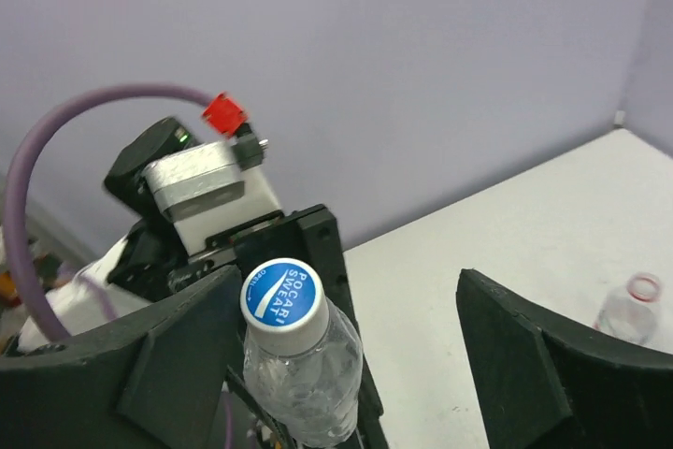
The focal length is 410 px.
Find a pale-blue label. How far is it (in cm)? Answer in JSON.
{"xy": [281, 287], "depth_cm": 14.5}
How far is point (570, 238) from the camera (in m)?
0.716
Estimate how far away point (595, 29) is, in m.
0.702
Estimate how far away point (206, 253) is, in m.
0.234
